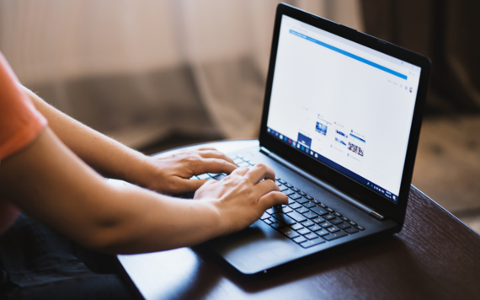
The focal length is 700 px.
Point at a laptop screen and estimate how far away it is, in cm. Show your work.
Pixel: (343, 104)
Edges: (280, 25), (402, 174)
Apparent size = sqrt((402 - 280)^2 + (174 - 25)^2) = 193 px
Actual size: about 30.2 cm
Depth = focal length * actual size / apparent size = 700 * 30.2 / 193 = 109.5 cm
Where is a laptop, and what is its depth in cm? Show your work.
Pixel: (330, 142)
Edges: (295, 259), (363, 34)
Apparent size = sqrt((363 - 295)^2 + (259 - 34)^2) = 235 px
Actual size: about 36.3 cm
Depth = focal length * actual size / apparent size = 700 * 36.3 / 235 = 108.1 cm
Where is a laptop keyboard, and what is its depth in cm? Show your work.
Pixel: (301, 213)
Edges: (194, 176), (348, 235)
Apparent size = sqrt((348 - 194)^2 + (235 - 176)^2) = 165 px
Actual size: about 24.5 cm
Depth = focal length * actual size / apparent size = 700 * 24.5 / 165 = 103.9 cm
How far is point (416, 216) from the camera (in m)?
1.083
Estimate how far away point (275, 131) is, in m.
1.249
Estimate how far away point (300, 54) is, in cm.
117.1
